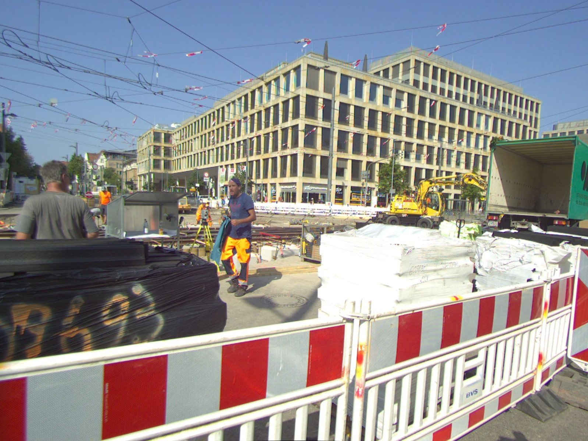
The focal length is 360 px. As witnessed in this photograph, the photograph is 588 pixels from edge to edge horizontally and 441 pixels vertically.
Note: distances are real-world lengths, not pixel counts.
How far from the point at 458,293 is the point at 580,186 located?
969 cm

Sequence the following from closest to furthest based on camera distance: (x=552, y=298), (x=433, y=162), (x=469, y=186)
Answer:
(x=552, y=298), (x=469, y=186), (x=433, y=162)

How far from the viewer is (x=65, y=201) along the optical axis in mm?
3059

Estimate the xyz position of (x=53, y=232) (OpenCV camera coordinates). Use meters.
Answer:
(-1.99, 0.10, 3.01)

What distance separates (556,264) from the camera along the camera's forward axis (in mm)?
3565

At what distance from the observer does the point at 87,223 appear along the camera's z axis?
10.4ft

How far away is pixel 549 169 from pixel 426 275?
18.6 m

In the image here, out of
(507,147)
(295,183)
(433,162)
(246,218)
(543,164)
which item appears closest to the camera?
(246,218)

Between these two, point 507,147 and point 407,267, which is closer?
point 407,267

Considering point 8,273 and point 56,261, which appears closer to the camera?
point 56,261

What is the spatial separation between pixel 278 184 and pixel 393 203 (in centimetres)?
2598

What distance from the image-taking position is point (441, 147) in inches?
2500

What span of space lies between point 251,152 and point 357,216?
104 feet

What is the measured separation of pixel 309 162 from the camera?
49201 millimetres

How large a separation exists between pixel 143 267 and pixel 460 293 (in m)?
7.35

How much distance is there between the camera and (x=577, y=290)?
333 centimetres

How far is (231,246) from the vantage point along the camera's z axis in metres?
5.90

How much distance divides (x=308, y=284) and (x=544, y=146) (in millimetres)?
12467

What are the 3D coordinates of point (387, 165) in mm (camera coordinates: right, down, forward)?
(12231, -6968, 47300)

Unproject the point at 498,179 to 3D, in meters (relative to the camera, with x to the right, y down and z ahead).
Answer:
(8.03, -1.55, 14.20)

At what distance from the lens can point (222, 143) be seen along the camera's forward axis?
70.7 m

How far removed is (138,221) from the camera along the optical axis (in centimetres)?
878

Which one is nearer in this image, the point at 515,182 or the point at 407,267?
the point at 407,267
